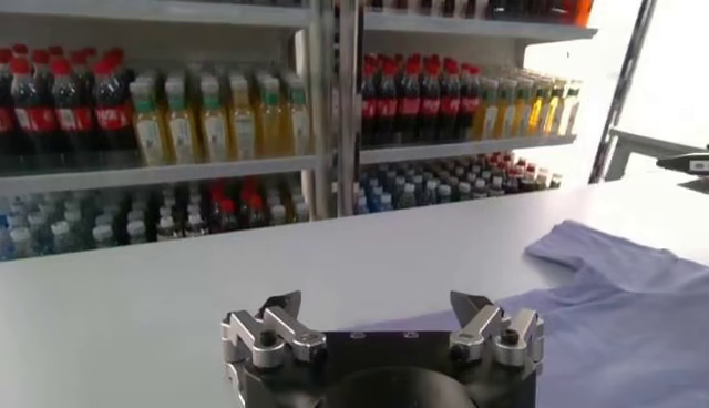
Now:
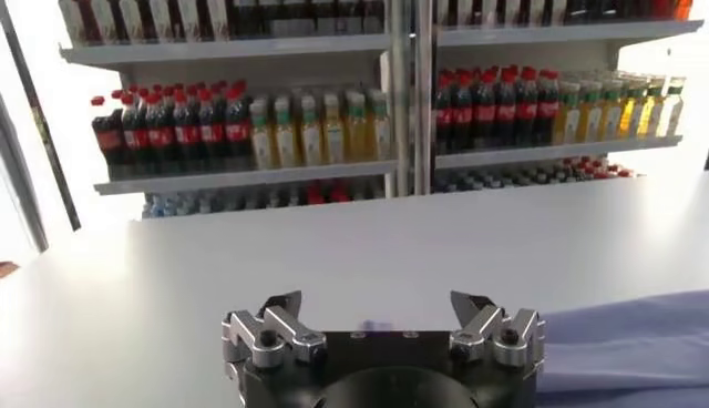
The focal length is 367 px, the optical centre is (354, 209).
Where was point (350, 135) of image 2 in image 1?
[263, 126]
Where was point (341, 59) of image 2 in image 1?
[248, 33]
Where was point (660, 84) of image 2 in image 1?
[563, 86]
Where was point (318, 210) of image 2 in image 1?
[231, 241]
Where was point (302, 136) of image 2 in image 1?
[203, 126]
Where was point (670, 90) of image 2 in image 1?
[570, 91]
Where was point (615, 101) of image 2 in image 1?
[527, 99]
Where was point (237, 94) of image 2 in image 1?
[111, 67]
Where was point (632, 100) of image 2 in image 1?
[540, 99]
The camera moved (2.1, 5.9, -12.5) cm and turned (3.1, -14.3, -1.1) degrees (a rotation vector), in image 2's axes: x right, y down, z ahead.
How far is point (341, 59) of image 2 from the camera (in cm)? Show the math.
Same point in image 1: (248, 33)
Lens distortion: small
Corrected for the turn = (248, 33) rotated by (-3.1, 14.3, 1.1) degrees = (347, 62)
Disparity in x = 347 - 341 = 6 px, too small to triangulate
Estimated depth ~ 135.0 cm
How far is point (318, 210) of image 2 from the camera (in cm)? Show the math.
Same point in image 1: (231, 241)
Lens distortion: small
Corrected for the turn = (231, 241) rotated by (-3.1, 14.3, 1.1) degrees = (326, 258)
Disparity in y = 258 - 210 = 48 px
Pixels from centre = 258 - 209 = 49 px
Depth = (focal length * move down - pixels from centre * move ahead) / disparity = (367 * 5.9 - 49 * (-12.5)) / 48 = (2165.3 - (-612.5)) / 48 = 2777.8 / 48 = 57.9 cm
